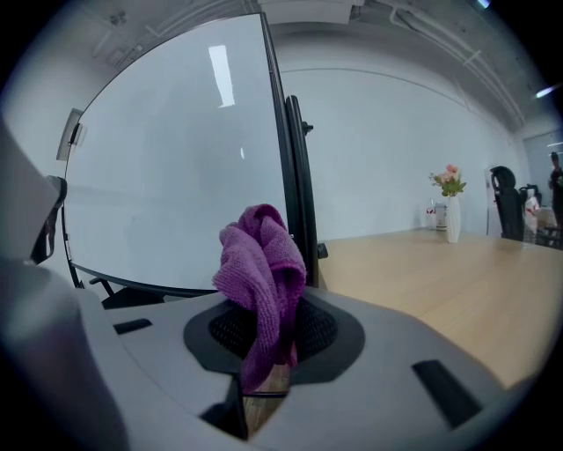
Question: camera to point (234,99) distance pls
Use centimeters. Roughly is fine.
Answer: 18 centimetres

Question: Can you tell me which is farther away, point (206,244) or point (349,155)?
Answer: point (349,155)

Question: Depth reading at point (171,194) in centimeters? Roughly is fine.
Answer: 19 centimetres

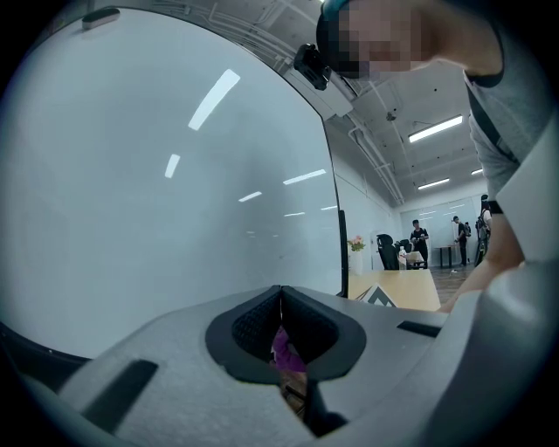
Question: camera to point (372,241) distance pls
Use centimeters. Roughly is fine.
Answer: 239 centimetres

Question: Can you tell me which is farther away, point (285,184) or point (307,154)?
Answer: point (307,154)

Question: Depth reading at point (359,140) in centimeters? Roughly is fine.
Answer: 192 centimetres

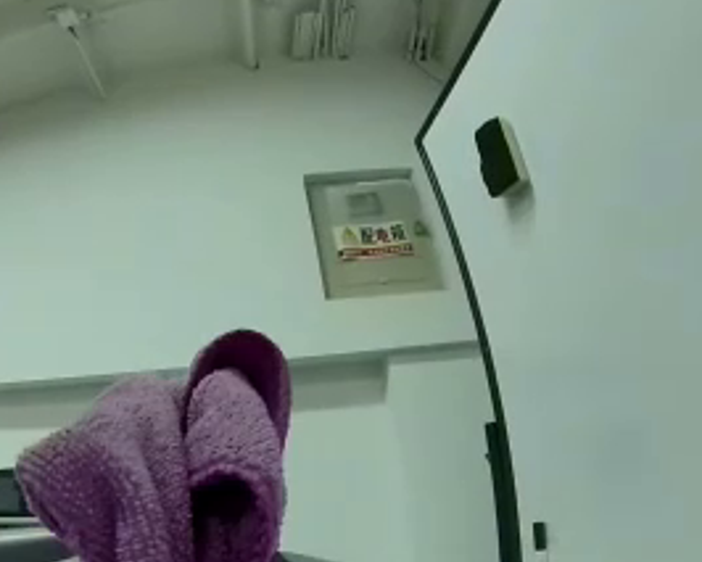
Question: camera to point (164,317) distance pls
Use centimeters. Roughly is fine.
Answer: 129 centimetres

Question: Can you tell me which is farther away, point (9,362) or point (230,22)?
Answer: point (230,22)

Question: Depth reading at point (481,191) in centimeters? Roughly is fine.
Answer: 70 centimetres

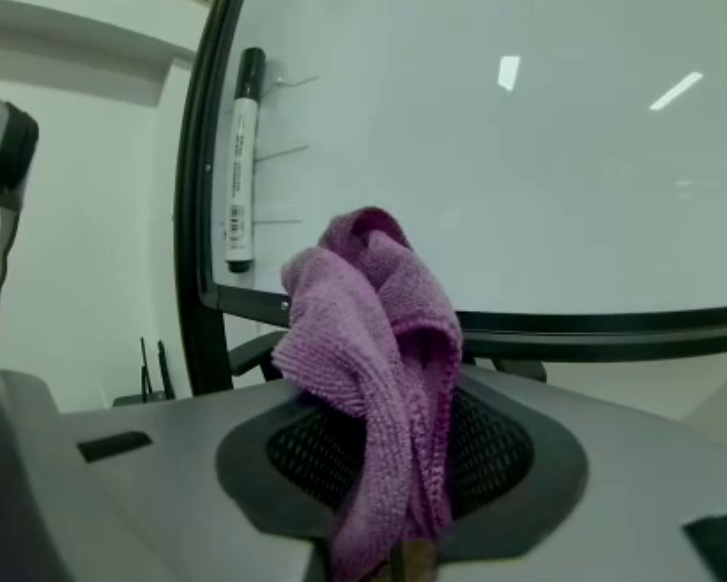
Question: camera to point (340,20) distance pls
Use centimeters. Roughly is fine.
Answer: 11 centimetres

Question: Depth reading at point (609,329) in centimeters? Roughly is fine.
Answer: 8 centimetres

